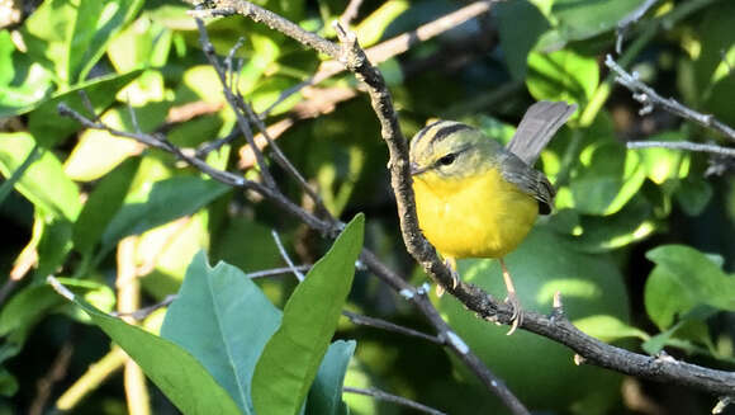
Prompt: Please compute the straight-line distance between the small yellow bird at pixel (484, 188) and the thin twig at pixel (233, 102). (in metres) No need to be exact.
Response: 0.12 metres

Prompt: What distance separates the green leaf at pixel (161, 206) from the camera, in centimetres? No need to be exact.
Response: 76 centimetres

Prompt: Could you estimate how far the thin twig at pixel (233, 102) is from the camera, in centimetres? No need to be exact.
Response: 72 centimetres

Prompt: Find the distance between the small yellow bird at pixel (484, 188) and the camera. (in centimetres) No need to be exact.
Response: 78 centimetres

